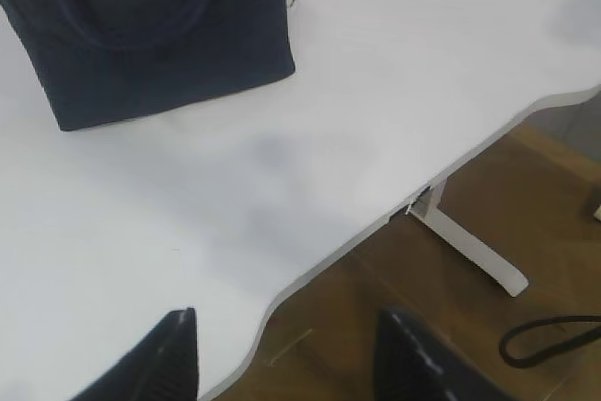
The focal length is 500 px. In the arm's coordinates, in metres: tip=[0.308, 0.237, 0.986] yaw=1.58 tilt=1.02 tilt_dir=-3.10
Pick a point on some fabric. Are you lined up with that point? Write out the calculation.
Fabric: pixel (118, 53)
Spot straight below the gripper: below the image
Gap right in the image ≈ -0.134 m
Gap up in the image ≈ 0.286 m
Image right, in the arm's axes = (cos(yaw), sin(yaw)) = (cos(1.58), sin(1.58)) = (-0.009, 1.000)
Image up, in the arm's axes = (-sin(yaw), cos(yaw)) = (-1.000, -0.009)
Move = gap right * image right + gap up * image up = -0.134 * (-0.009, 1.000) + 0.286 * (-1.000, -0.009) = (-0.285, -0.137) m
New position = tip + move = (0.308, 0.237) + (-0.285, -0.137) = (0.023, 0.100) m
Distance to move = sqrt((-0.285)^2 + (-0.137)^2) = 0.316 m
Lined up (within 0.02 m)? 0.316 >= 0.02, so no
